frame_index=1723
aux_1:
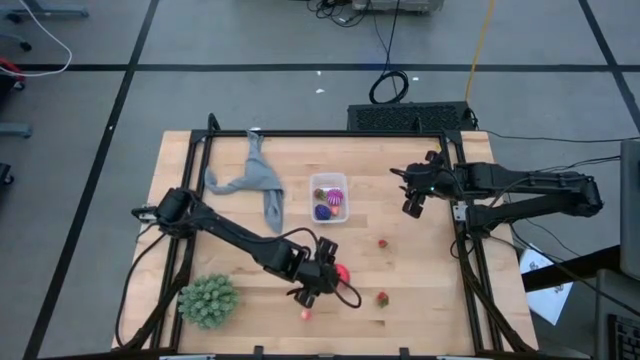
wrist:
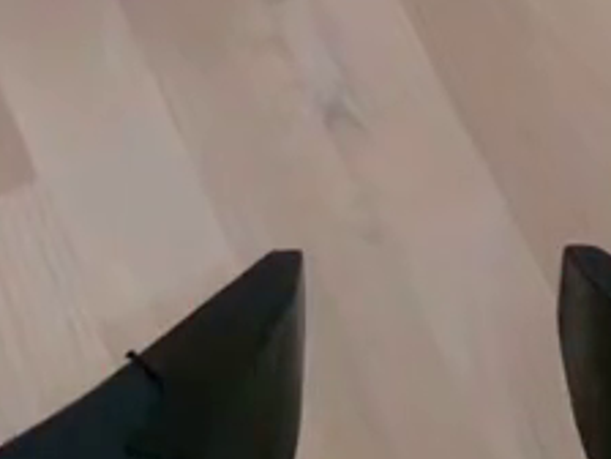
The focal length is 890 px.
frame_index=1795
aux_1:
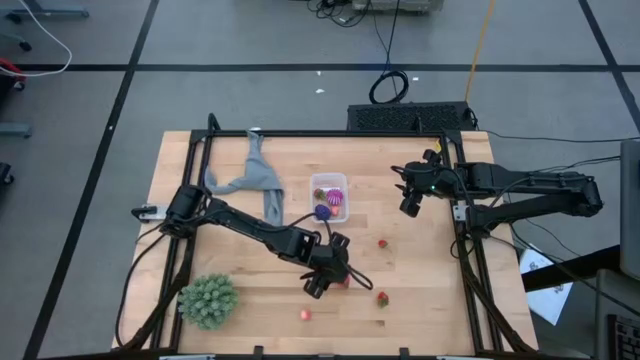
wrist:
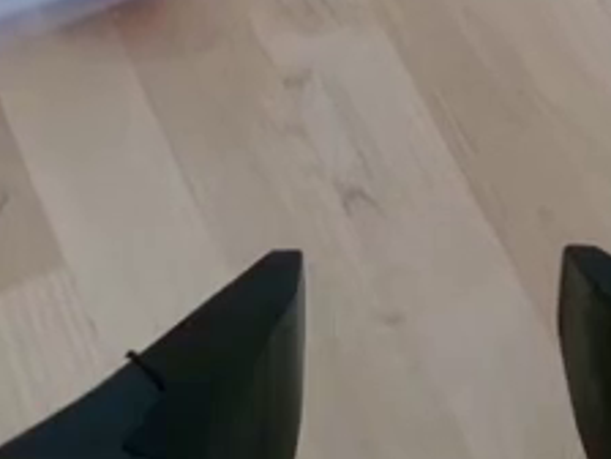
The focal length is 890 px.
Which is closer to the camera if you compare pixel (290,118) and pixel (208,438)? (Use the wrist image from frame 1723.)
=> pixel (208,438)
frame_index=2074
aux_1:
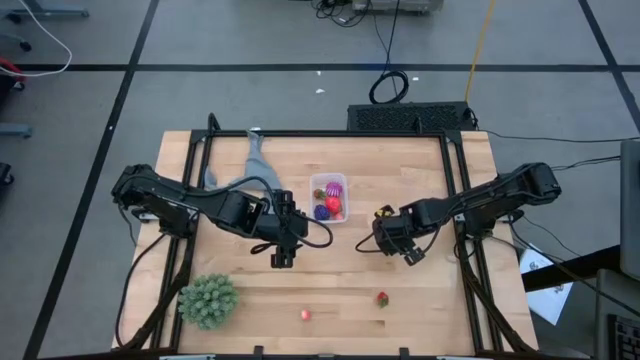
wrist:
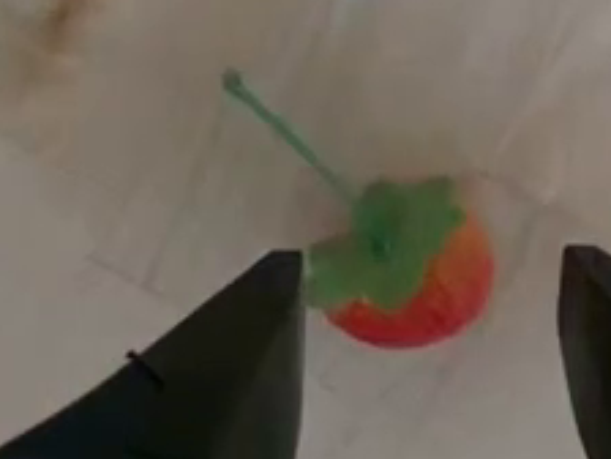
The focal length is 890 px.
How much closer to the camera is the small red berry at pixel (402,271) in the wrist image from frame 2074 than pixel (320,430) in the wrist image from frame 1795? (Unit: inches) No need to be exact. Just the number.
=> 6
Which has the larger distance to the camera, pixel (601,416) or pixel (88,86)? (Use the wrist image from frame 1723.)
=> pixel (88,86)
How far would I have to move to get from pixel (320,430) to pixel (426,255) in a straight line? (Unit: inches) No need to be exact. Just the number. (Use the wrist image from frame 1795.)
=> 3
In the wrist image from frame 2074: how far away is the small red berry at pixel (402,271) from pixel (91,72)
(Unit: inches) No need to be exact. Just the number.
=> 2
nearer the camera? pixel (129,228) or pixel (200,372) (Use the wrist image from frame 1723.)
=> pixel (200,372)
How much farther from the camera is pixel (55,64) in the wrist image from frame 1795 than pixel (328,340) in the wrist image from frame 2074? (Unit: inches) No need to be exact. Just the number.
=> 6
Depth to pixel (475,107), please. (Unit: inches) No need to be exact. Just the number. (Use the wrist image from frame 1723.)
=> 12
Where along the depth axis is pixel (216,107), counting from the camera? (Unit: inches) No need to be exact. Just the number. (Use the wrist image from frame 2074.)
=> 5
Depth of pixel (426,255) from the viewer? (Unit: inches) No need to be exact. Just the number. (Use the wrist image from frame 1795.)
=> 12
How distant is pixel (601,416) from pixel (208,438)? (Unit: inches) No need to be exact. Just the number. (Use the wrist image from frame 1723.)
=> 2
